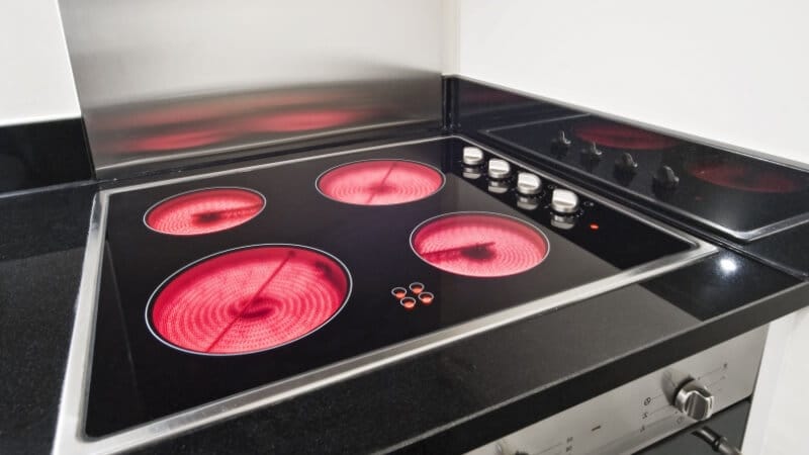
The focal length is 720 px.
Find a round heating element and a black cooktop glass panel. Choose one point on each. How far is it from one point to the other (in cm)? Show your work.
Round heating element: pixel (248, 299), depth ≈ 64.0 cm
Black cooktop glass panel: pixel (354, 245), depth ≈ 71.4 cm
Offset across the image ≈ 10.0 cm
Depth offset = 71.4 - 64.0 = 7.4 cm
Straight-line distance = sqrt(offset across the image^2 + depth offset^2) = sqrt(10.0^2 + 7.4^2) = 12.4 cm
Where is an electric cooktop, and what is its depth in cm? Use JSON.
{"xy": [335, 274], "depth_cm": 67.0}
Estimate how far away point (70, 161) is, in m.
0.886
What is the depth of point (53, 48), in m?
0.846
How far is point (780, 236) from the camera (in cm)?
64.7
